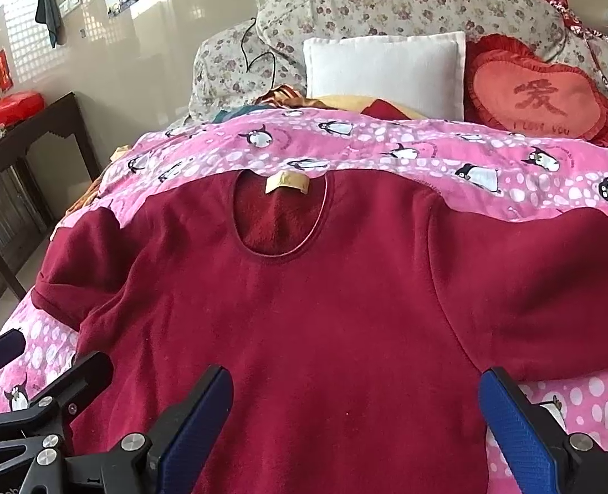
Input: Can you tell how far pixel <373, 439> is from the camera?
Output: The depth is 7.3 inches.
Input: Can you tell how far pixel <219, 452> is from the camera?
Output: The depth is 7.9 inches.
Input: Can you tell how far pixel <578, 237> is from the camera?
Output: The depth is 7.3 inches.
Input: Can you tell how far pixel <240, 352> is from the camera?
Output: The depth is 10.2 inches.
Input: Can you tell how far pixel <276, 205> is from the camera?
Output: The depth is 12.6 inches.
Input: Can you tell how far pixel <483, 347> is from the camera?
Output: The depth is 7.8 inches.
